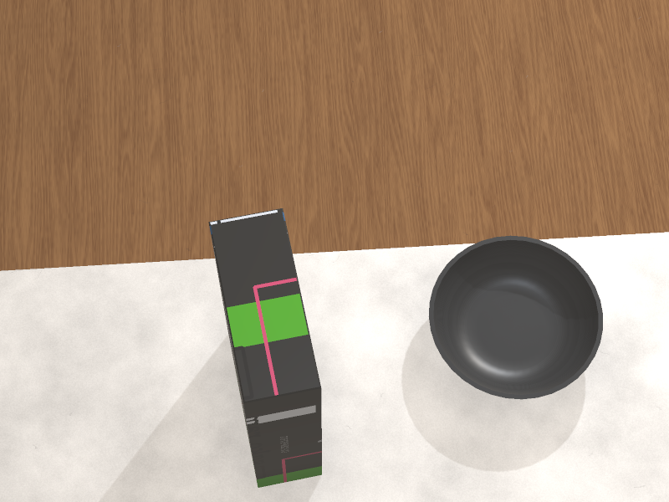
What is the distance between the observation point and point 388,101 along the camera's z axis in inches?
77.42

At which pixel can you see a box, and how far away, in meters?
(270, 345), 0.763 meters

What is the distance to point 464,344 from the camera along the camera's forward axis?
94.6 cm

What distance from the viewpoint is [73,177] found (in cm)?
191.9

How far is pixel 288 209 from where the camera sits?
6.244ft

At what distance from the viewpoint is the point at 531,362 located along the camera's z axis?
943mm

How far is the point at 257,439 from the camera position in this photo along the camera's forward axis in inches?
32.13

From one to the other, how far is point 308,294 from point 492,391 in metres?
0.14

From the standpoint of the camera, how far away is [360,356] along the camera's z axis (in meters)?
0.95

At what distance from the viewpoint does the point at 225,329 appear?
0.95 metres

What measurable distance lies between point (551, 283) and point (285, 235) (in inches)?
9.52

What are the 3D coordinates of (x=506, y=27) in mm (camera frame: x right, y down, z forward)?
(235, -306, 2013)

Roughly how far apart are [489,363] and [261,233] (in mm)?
223

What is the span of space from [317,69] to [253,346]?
1257 mm

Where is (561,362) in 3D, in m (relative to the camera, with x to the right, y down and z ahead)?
(0.145, 0.071, 0.938)

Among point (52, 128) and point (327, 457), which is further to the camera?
point (52, 128)

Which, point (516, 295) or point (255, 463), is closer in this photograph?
point (255, 463)

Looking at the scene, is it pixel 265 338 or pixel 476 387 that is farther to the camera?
pixel 476 387
